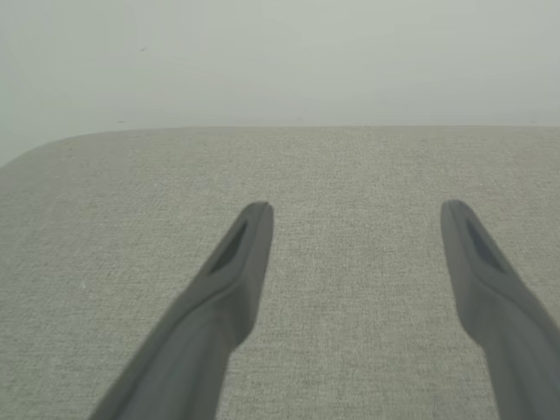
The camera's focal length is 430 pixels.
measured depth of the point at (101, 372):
249mm.
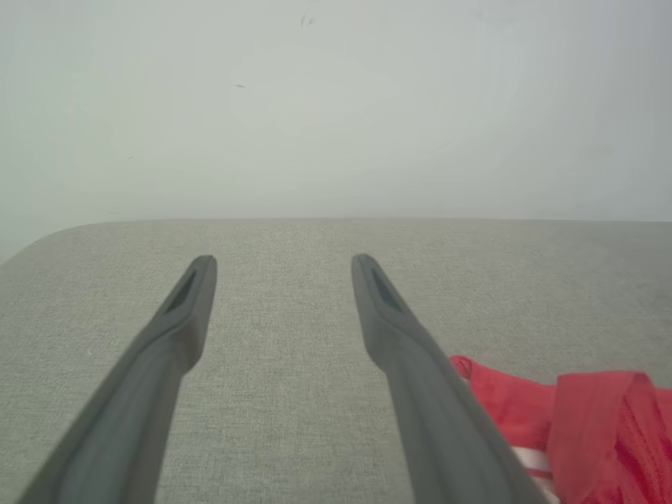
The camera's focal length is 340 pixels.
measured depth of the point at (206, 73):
520mm.
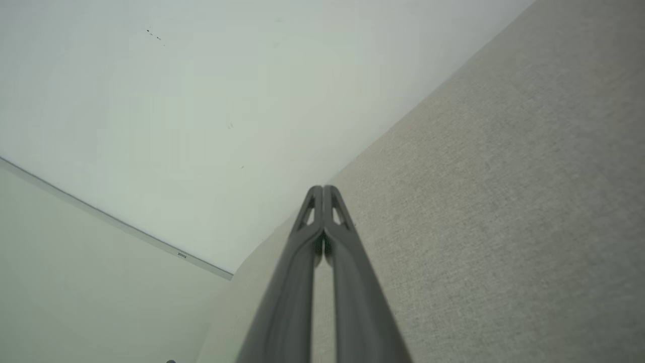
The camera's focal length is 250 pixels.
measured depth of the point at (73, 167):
839mm.
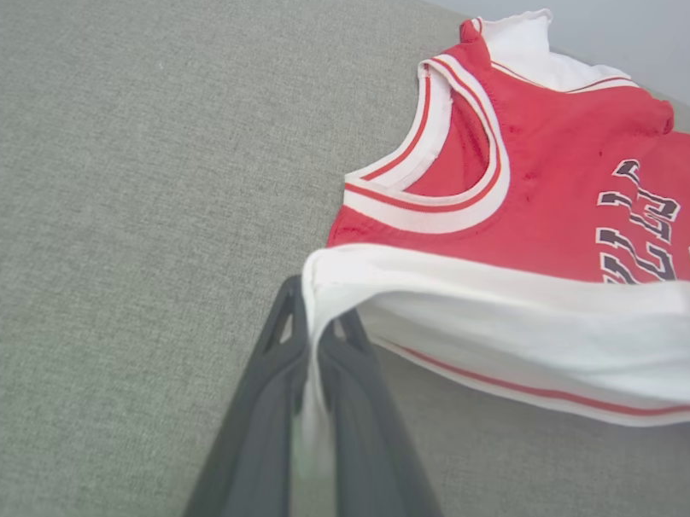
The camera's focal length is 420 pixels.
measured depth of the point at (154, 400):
160mm.
